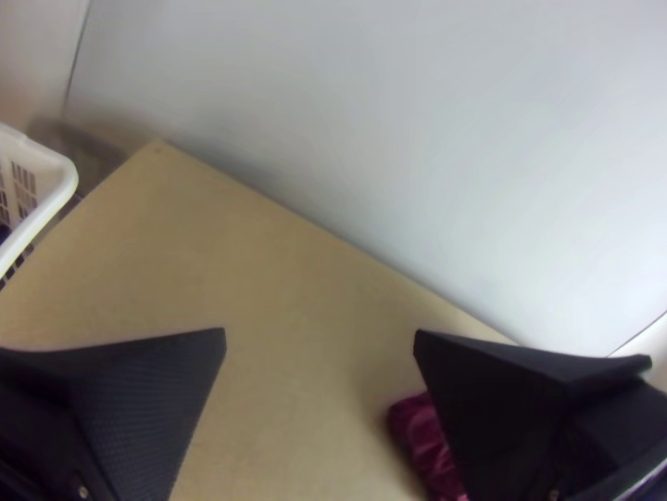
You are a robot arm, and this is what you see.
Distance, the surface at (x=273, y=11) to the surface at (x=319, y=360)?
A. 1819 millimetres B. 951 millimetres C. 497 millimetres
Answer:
C.
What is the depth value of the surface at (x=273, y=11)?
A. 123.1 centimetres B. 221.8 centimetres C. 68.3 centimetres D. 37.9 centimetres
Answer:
D.
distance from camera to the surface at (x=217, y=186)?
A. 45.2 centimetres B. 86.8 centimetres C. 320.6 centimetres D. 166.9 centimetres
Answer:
A.
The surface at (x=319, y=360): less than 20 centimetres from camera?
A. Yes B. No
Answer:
B.
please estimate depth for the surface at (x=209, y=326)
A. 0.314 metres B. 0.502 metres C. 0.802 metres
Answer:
A.
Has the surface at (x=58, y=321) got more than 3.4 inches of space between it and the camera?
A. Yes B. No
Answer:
A.
